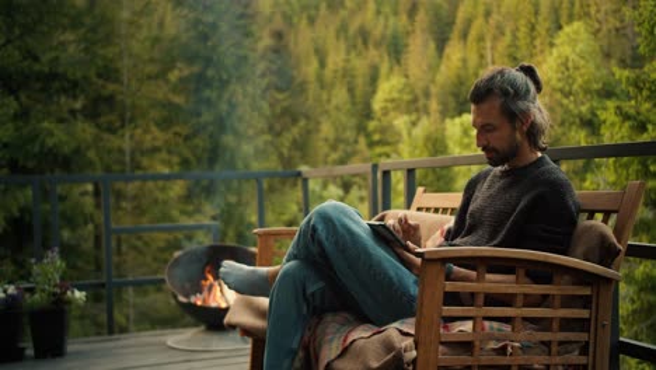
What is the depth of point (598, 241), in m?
1.63
